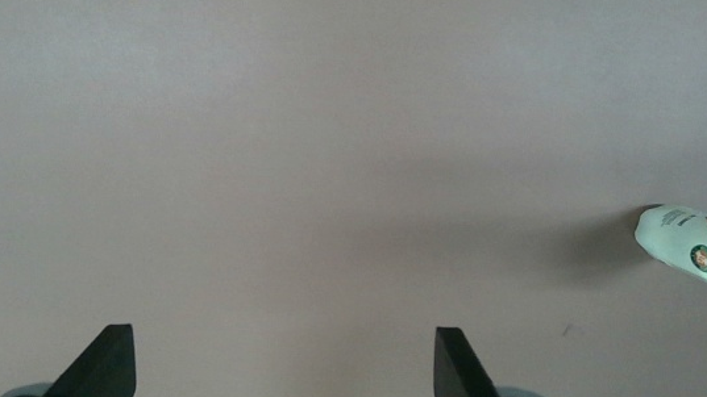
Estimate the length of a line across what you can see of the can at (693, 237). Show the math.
True size ≈ 6.9 cm
Edge pixels: (680, 268), (704, 213)
Size in the image = √((704 - 680)² + (268 - 213)²) = 60 px
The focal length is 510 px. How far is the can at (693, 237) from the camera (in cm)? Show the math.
Distance = focal length × true size / size in the image = 510 × 6.9 / 60 = 58.6 cm
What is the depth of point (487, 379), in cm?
12.0
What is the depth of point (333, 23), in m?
0.62
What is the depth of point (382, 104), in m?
0.63
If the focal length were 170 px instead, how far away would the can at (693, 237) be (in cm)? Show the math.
Distance = focal length × true size / size in the image = 170 × 6.9 / 60 = 19.6 cm
